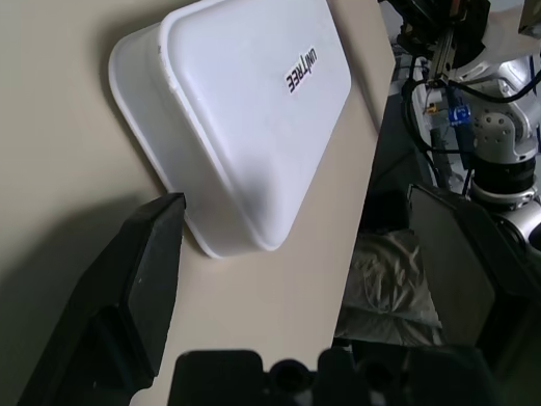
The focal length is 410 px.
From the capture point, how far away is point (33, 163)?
113 millimetres

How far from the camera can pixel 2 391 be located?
100 mm

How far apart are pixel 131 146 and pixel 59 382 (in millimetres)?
96

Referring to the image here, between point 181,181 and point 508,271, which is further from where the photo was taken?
point 181,181

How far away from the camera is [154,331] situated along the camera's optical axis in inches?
3.76

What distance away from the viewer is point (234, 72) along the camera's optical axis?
15.2cm

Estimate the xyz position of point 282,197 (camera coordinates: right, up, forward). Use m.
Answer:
(0.006, 0.002, 0.173)

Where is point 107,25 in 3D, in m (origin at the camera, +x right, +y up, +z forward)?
(-0.059, 0.064, 0.144)

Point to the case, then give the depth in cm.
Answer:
[237,113], 15.0 cm

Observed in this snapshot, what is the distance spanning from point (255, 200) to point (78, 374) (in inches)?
3.67

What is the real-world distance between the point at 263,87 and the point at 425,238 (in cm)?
9.3

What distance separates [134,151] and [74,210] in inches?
1.32

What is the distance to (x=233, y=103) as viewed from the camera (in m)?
0.15

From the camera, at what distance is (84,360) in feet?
0.24

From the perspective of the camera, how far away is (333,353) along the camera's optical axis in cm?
6.7

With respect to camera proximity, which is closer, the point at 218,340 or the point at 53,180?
the point at 53,180

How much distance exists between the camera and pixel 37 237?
0.11m

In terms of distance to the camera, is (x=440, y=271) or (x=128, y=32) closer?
(x=440, y=271)
